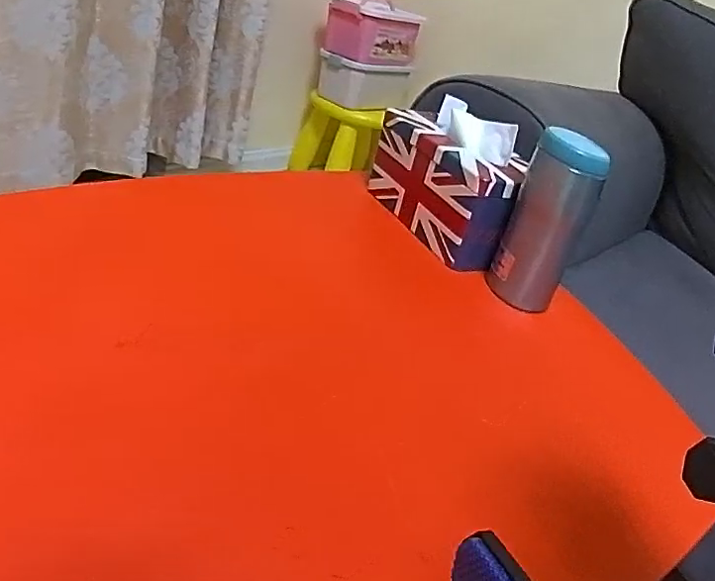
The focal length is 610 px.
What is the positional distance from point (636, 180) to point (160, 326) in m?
0.792

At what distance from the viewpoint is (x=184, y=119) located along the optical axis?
1370 millimetres

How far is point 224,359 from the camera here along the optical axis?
15.21 inches

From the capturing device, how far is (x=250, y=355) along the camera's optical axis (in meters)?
0.395

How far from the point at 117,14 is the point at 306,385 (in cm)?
106.9

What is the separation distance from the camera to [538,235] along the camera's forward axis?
51.6 centimetres

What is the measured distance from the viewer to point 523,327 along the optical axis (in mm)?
525

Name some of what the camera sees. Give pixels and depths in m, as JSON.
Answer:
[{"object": "red table", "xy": [158, 398], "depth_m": 0.342}]

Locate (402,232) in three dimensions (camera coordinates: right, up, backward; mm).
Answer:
(46, 59, -611)

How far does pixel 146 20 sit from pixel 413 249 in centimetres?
90.3

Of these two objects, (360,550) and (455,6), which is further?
(455,6)

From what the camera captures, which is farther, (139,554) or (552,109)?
(552,109)

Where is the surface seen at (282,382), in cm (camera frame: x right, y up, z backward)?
(-4.7, -5.9, -38.3)

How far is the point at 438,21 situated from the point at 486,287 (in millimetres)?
1279

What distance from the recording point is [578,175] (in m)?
0.477

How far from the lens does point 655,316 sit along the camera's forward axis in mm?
731

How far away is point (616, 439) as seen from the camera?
0.434 meters

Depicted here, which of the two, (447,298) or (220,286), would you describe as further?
(447,298)
